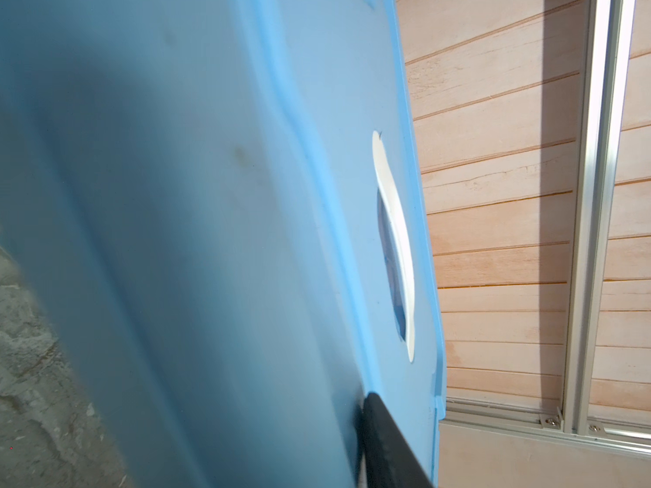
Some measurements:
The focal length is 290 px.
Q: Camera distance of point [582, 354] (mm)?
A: 469 millimeters
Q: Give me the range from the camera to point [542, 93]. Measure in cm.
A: 37.9 centimeters
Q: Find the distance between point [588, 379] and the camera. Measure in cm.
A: 48.5 centimeters
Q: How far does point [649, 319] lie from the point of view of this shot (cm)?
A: 46.1 centimeters
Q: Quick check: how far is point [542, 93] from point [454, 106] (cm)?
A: 9.9 centimeters
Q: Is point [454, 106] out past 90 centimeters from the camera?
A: no
